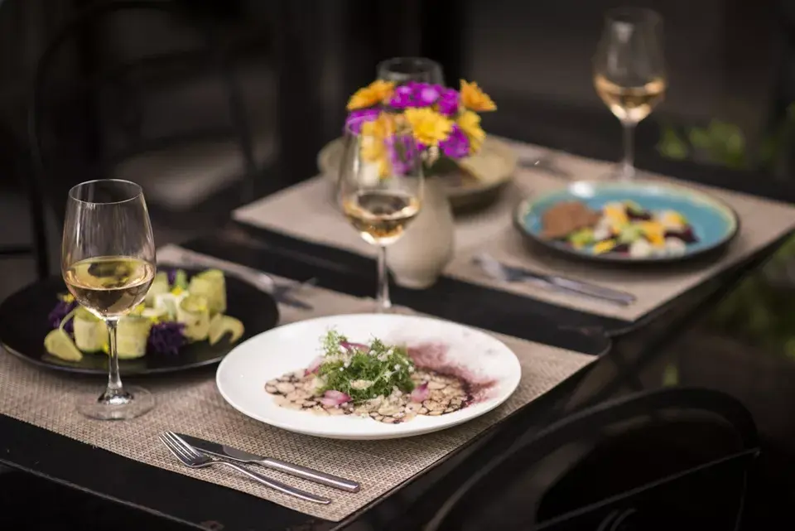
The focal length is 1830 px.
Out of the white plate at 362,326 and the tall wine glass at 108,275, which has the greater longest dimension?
The white plate
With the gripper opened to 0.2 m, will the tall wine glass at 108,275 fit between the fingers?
Yes
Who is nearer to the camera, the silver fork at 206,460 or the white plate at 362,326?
The silver fork
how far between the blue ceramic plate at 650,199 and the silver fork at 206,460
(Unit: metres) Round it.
Approx. 0.9 m
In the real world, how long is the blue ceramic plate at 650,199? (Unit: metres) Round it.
Approx. 0.3 m
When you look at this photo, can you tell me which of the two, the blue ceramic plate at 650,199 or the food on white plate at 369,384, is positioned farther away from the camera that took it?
The blue ceramic plate
